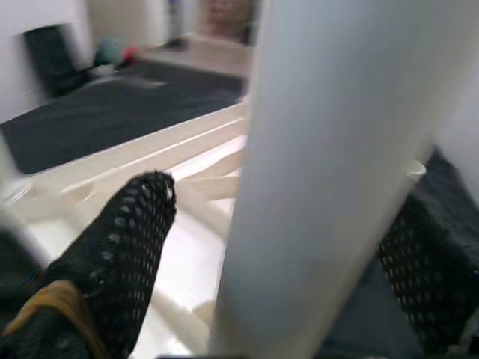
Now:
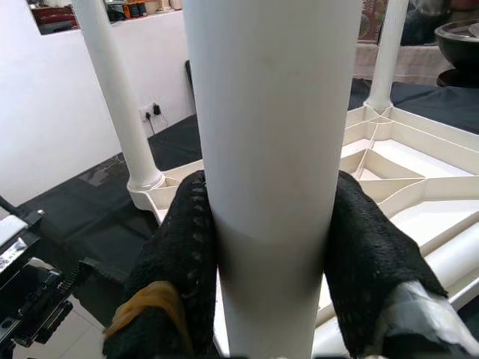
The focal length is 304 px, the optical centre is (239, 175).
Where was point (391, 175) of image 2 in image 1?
hidden
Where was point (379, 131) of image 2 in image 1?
hidden
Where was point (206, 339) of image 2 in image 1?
on the gripper
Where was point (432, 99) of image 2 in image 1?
hidden
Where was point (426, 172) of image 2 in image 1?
hidden
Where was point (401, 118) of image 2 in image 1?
hidden
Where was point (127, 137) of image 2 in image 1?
out of view
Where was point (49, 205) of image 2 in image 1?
out of view
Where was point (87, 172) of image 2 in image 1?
out of view
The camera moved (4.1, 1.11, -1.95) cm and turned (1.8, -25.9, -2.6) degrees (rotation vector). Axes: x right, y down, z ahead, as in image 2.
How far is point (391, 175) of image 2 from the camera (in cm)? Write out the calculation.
Same point in image 1: hidden, so can't triangulate
Depth by eye ≈ 38.5 cm
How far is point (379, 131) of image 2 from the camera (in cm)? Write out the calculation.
Same point in image 1: hidden, so can't triangulate
Depth by eye ≈ 48.5 cm
